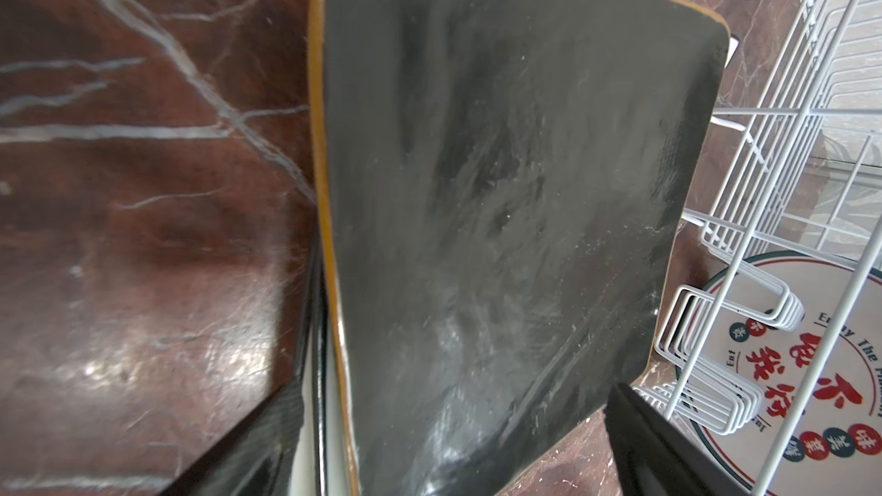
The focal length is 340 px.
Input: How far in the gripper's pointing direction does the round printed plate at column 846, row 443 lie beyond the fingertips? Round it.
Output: around 9 cm
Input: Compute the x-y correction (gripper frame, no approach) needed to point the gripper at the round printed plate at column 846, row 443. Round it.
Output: right by 30 cm, then down by 18 cm
